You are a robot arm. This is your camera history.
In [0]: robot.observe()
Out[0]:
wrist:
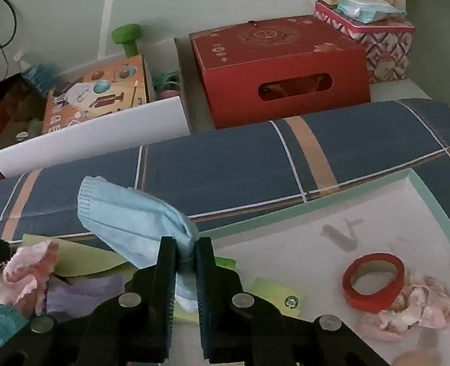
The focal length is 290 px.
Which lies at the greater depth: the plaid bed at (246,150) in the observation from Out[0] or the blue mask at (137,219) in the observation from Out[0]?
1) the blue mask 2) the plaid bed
2
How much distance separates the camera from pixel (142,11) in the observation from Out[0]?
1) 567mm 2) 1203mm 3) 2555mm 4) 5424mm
1
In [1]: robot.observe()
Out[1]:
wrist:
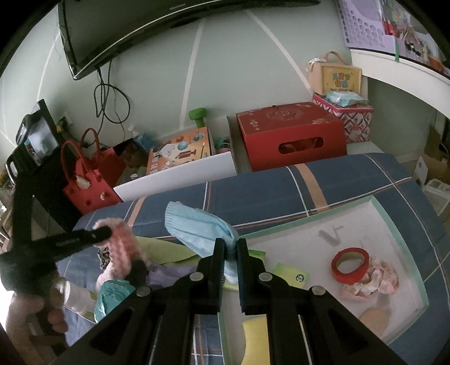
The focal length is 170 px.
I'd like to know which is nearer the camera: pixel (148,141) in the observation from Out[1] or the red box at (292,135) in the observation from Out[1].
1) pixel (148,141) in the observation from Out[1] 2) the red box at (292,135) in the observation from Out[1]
2
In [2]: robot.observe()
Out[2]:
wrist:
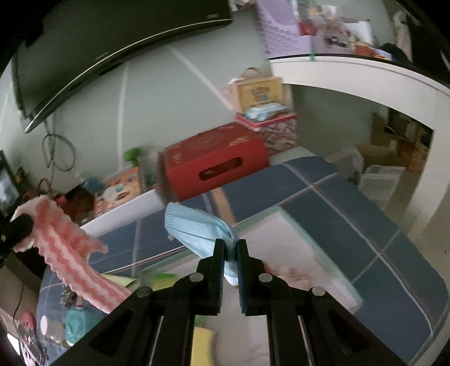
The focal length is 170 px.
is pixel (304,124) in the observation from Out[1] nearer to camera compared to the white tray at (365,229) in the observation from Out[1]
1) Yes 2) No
2
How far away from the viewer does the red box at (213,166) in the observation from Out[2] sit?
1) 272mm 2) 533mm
2
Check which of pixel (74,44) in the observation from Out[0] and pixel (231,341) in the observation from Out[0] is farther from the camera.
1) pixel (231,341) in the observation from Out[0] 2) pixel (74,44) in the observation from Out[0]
2
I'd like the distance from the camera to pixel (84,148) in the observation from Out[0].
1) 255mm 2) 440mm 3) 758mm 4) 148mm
2
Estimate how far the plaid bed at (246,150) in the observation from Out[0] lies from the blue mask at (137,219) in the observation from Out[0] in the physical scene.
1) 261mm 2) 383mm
1
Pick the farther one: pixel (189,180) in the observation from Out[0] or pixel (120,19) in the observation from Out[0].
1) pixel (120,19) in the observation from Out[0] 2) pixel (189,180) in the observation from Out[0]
1
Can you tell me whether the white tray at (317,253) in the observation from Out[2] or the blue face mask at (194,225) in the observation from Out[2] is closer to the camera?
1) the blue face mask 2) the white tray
1
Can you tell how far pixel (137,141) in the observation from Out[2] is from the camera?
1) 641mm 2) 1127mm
1
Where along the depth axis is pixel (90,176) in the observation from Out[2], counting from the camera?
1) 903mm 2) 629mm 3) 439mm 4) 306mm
2
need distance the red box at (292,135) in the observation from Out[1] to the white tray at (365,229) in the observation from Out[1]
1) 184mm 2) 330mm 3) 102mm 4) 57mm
2
